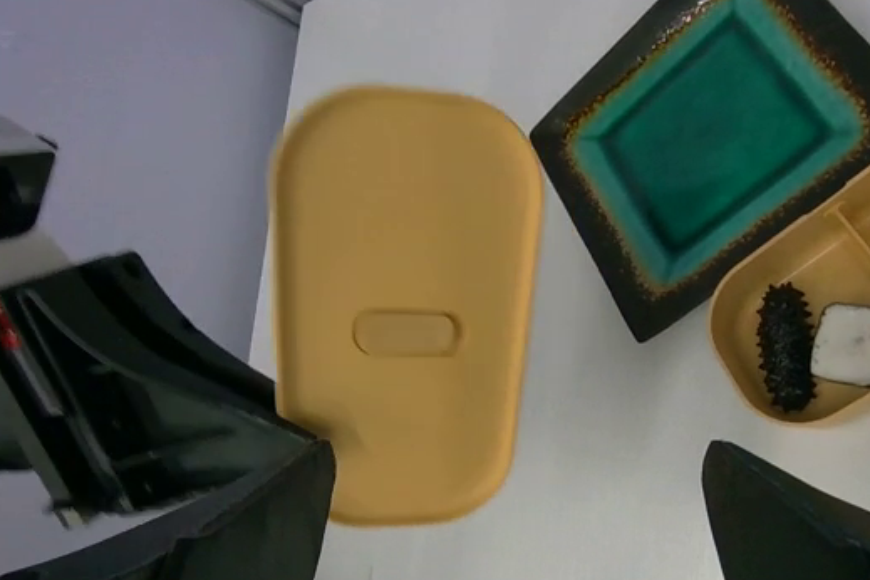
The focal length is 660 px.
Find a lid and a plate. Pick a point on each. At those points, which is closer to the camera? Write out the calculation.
Lid: at (408, 196), depth ~ 24.2 cm
Plate: at (740, 104), depth ~ 42.2 cm
Depths: 24.2 < 42.2
Closer to the camera: lid
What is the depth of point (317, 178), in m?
0.23
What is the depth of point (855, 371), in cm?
34.1
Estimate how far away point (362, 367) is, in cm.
26.6
